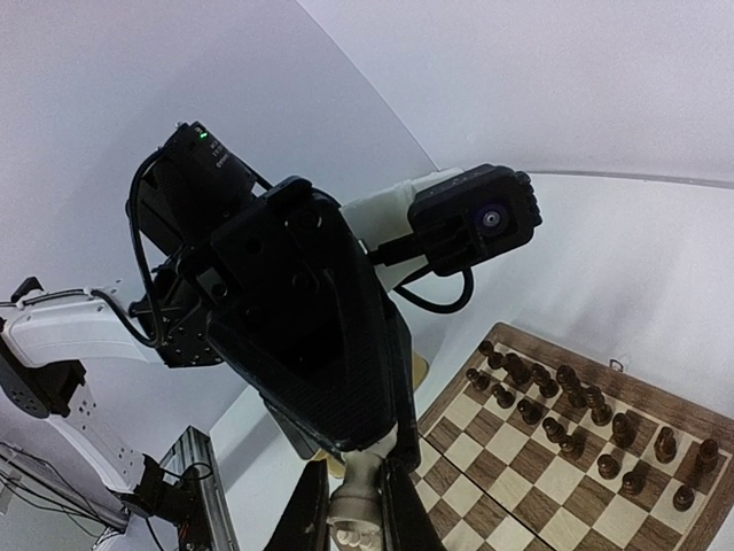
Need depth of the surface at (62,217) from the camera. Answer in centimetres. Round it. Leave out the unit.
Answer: 53
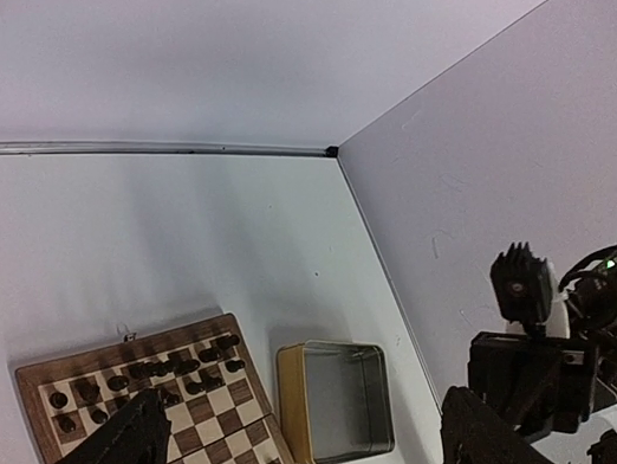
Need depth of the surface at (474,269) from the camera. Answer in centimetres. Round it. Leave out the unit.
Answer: 75
